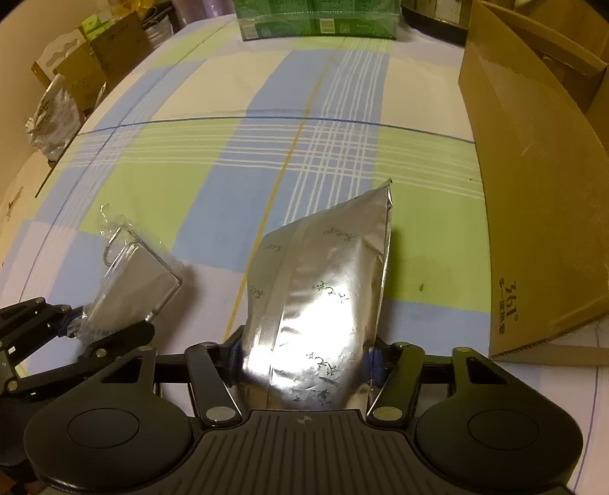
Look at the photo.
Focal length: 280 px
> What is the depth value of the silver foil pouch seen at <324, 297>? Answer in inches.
~4.1 in.
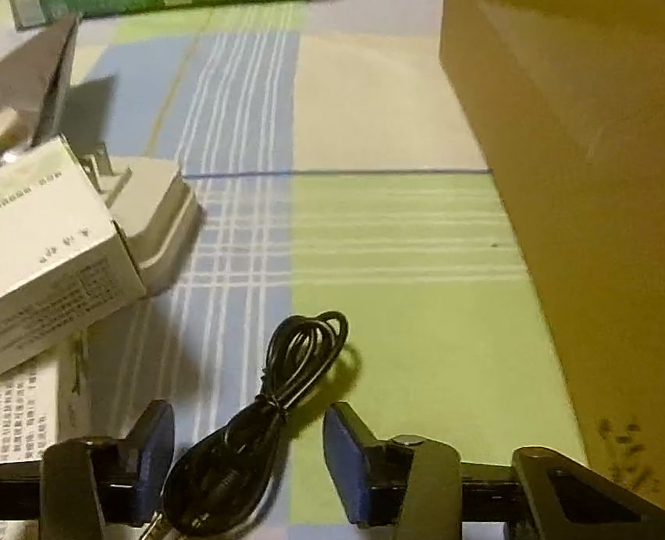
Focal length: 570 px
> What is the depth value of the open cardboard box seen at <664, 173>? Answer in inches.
~4.9 in.
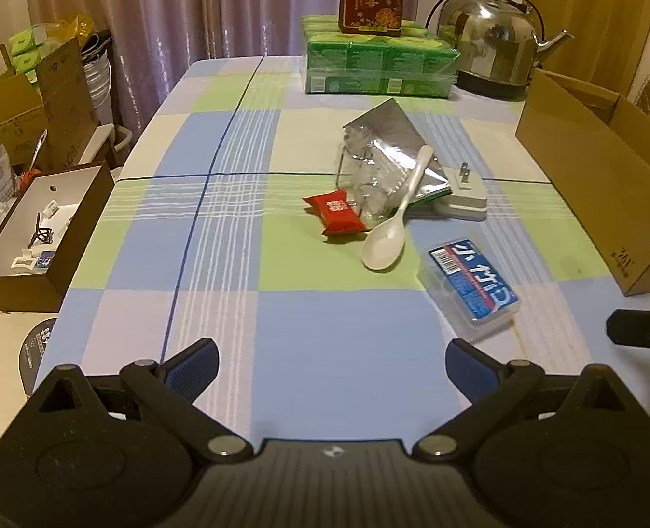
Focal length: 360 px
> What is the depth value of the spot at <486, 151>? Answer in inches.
~18.4 in.
